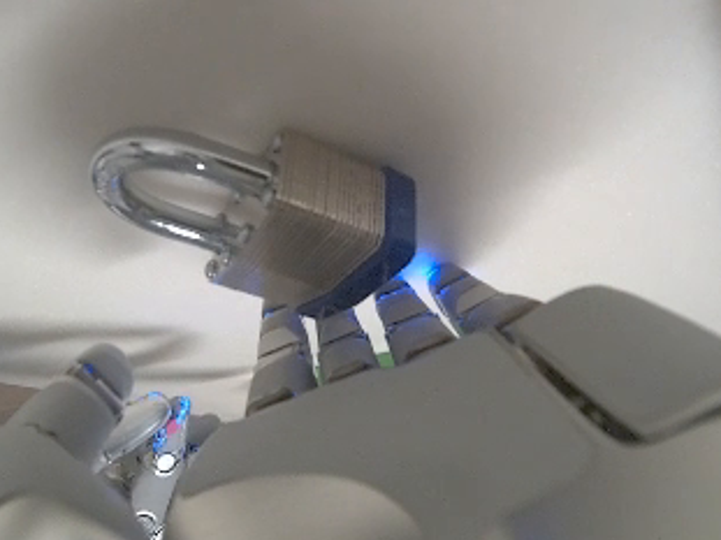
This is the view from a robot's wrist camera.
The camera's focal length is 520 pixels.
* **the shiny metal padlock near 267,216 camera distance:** 10.9 centimeters.
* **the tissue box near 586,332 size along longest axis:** Not in view.
